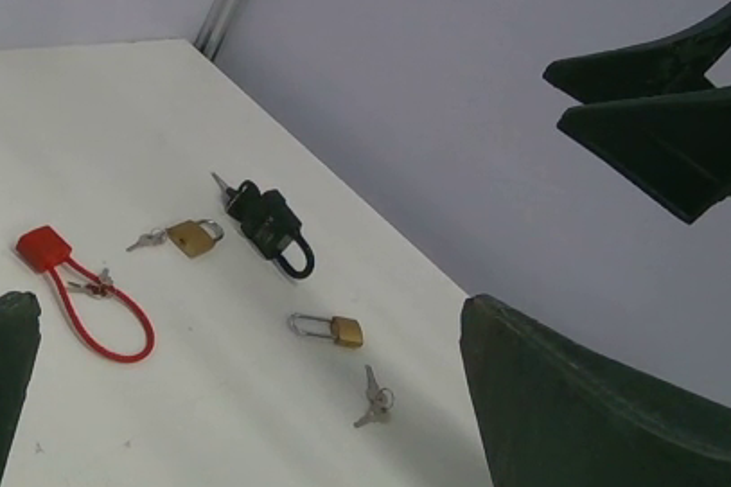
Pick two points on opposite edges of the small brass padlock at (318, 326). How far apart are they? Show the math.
Real size ≈ 7.3 cm
Opposite edges: (287, 321), (361, 335)
Size in pixels = √((361 - 287)² + (335 - 321)²) = 75 px
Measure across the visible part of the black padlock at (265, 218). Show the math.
Real size ≈ 11.5 cm
Opposite edges: (241, 185), (307, 275)
Size in pixels = √((307 - 241)² + (275 - 185)²) = 112 px
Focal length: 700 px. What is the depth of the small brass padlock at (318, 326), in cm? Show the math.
Depth = focal length · real size / size in pixels = 700 · 7.3 / 75 = 68.1 cm
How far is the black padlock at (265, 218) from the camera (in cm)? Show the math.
Depth = focal length · real size / size in pixels = 700 · 11.5 / 112 = 71.9 cm
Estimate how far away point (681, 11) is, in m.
0.69
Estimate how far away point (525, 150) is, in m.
0.80
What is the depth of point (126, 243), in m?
0.63
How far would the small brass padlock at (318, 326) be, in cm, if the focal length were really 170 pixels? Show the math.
Depth = focal length · real size / size in pixels = 170 · 7.3 / 75 = 16.5 cm
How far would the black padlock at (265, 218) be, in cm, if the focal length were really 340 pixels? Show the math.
Depth = focal length · real size / size in pixels = 340 · 11.5 / 112 = 34.9 cm
